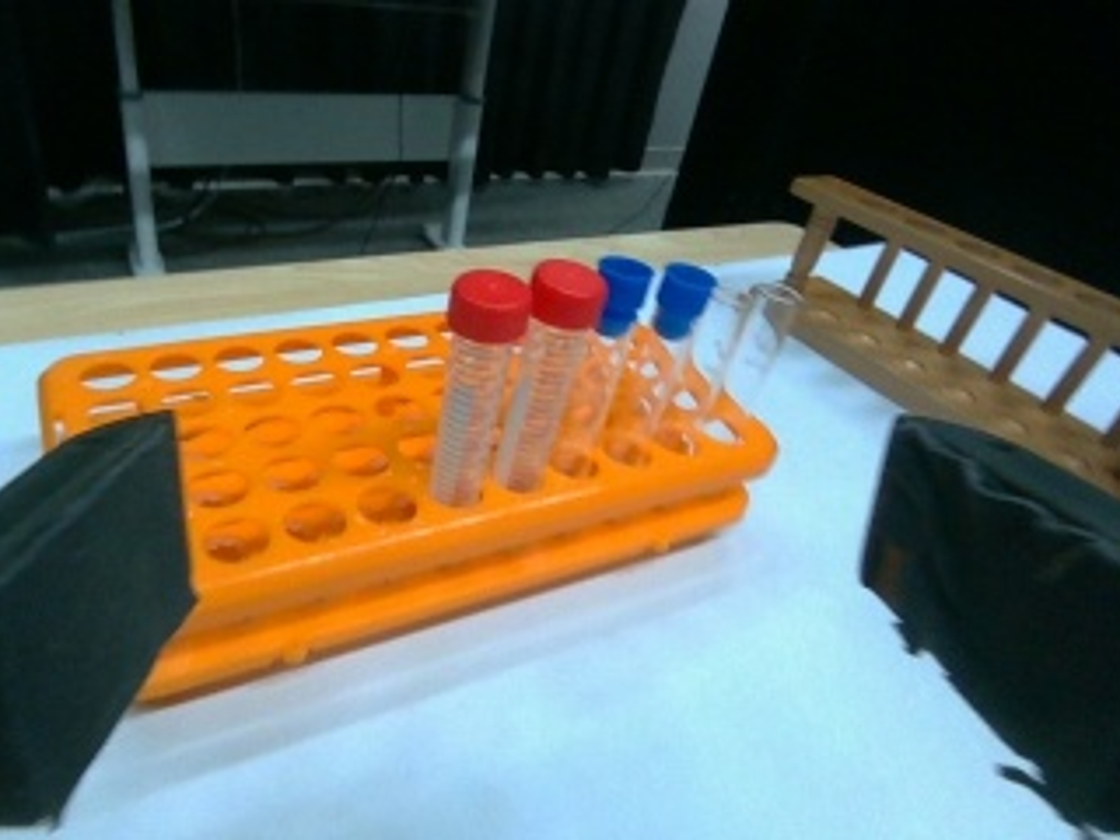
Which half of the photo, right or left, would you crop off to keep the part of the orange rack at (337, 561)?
right

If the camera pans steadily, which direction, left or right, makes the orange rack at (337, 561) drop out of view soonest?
right

